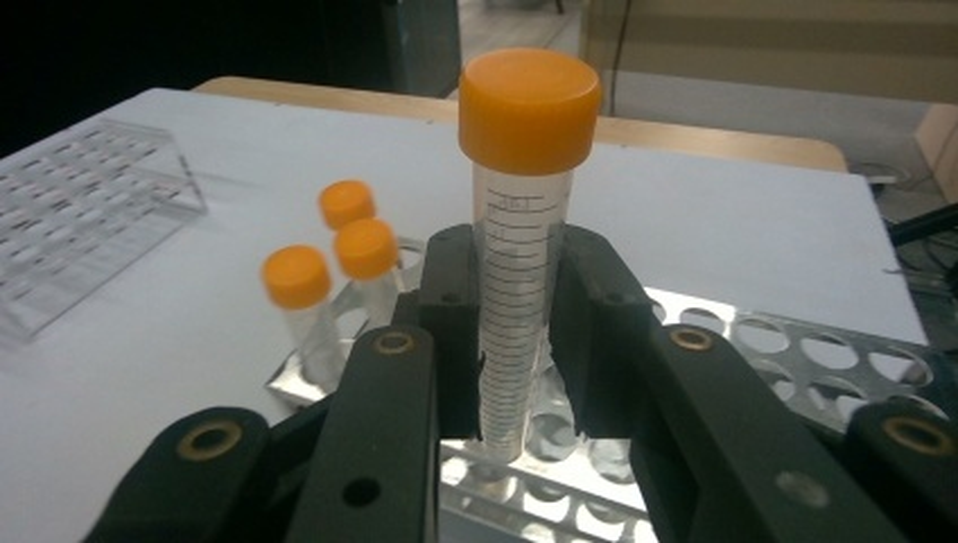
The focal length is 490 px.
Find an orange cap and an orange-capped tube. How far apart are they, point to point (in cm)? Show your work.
Orange cap: pixel (297, 283), depth ~ 15.5 cm
Orange-capped tube: pixel (504, 127), depth ~ 6.5 cm
Difference in the image plane ~ 6.5 cm
Depth difference = 15.5 - 6.5 = 9.0 cm
Straight-line distance = sqrt(difference in the image plane**2 + depth difference**2) = sqrt(6.5**2 + 9.0**2) = 11.1 cm
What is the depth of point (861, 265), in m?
0.330
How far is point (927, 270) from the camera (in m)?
1.310
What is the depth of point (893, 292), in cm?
31.0
